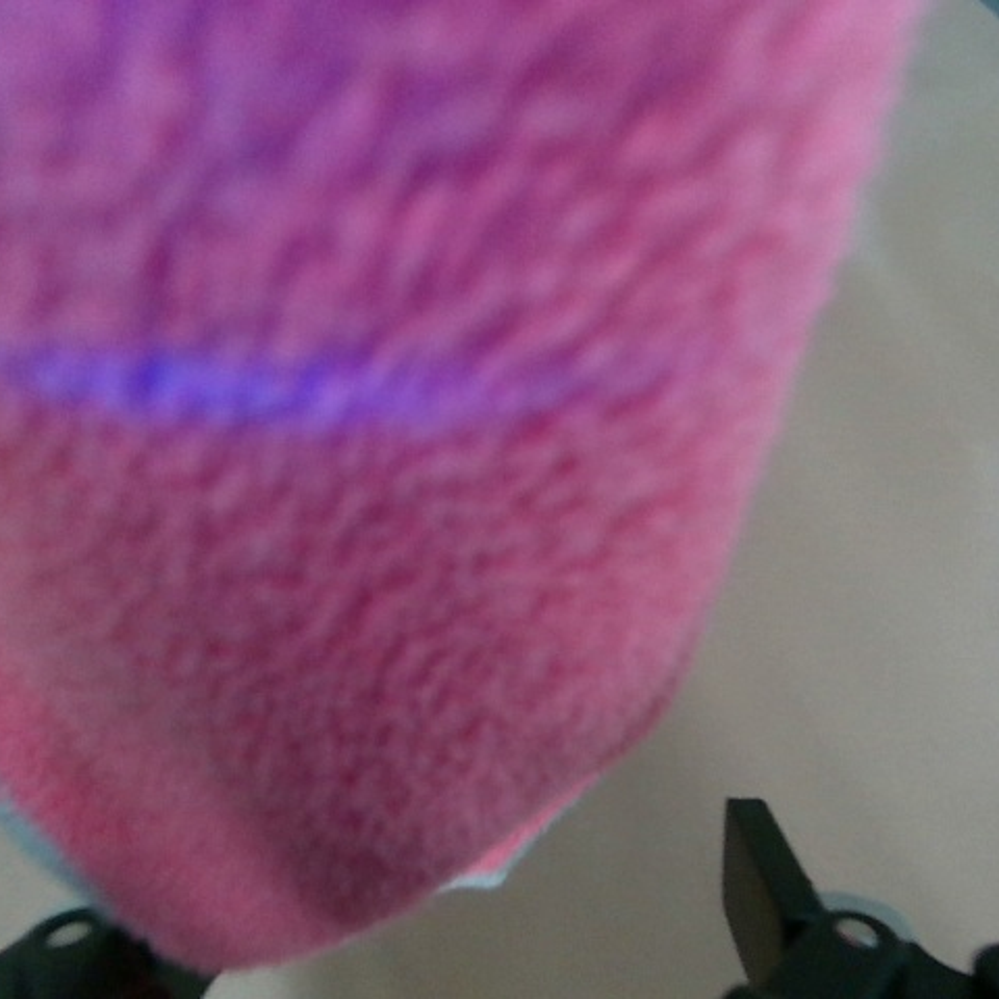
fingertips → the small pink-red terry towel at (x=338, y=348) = 4.7in.
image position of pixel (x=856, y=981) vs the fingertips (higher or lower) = Lower.
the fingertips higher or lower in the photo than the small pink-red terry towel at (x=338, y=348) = Lower.
